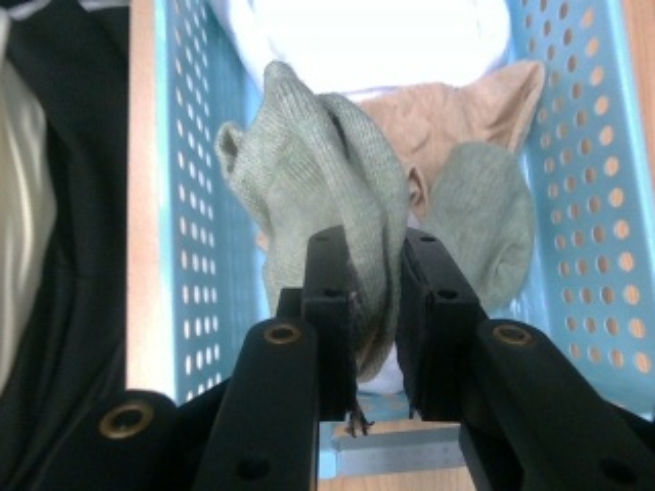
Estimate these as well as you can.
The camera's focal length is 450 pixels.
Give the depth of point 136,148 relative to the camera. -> 0.268m
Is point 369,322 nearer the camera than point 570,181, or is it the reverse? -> point 369,322
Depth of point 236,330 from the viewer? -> 0.256m
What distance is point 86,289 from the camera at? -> 0.278m
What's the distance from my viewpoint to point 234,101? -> 0.274m
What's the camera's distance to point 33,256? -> 0.262m
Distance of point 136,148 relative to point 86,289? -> 0.094m
